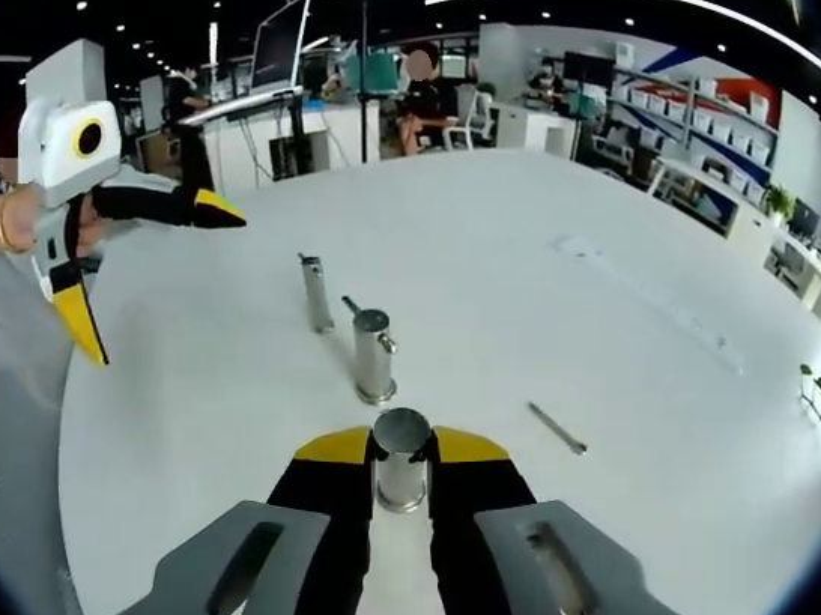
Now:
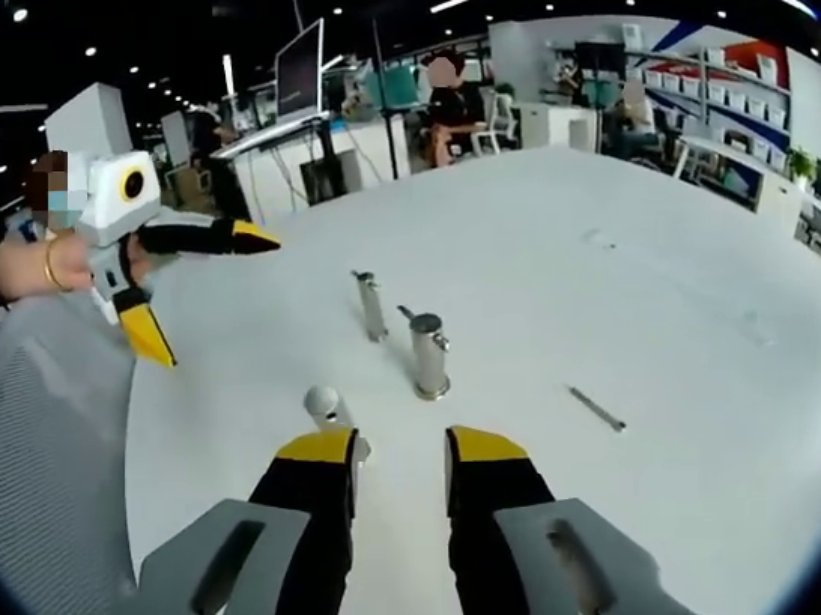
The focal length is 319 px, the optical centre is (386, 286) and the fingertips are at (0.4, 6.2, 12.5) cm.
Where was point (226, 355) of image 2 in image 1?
[170, 340]
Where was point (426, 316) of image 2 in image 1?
[372, 312]
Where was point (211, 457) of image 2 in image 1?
[150, 453]
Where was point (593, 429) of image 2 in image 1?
[552, 449]
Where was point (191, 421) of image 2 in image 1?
[131, 411]
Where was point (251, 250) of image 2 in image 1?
[213, 224]
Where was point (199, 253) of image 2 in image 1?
[157, 222]
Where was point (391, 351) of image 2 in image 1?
[334, 347]
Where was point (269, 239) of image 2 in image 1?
[234, 214]
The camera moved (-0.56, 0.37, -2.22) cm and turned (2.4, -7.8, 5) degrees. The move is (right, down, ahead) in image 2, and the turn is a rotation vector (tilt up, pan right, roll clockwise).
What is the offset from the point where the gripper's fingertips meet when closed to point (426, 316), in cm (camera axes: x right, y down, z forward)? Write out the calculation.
Match in image 1: (372, 312)
Lens distortion: small
With the camera's turn undone = (372, 312) rotated by (-2.4, 7.8, -5) degrees = (418, 325)
Shift in y = 325 - 316 = 9 px, too small to triangulate
Depth ≈ 19.1 cm
Right of the camera = (x - centre x) × depth / focal length = (426 - 386) × 19.1 / 319 = 2.4 cm
Down from the camera = (y - centre y) × depth / focal length = (316 - 286) × 19.1 / 319 = 1.8 cm
From the fingertips = (right, down, depth) - fingertips = (2.4, 1.8, 19.1) - (0.4, 6.2, 12.5) = (2.0, -4.4, 6.6) cm
Would the fingertips close on that exact spot? no
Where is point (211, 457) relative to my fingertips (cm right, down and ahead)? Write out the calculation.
Match in image 1: (150, 453)
Lens distortion: too large to triangulate
Depth ≈ 18.6 cm
Right of the camera ≈ -13.1 cm
Down from the camera ≈ 12.8 cm
From the fingertips = (right, down, depth) - fingertips = (-13.1, 12.8, 18.6) - (0.4, 6.2, 12.5) = (-13.5, 6.6, 6.1) cm
Would the fingertips close on that exact spot? no
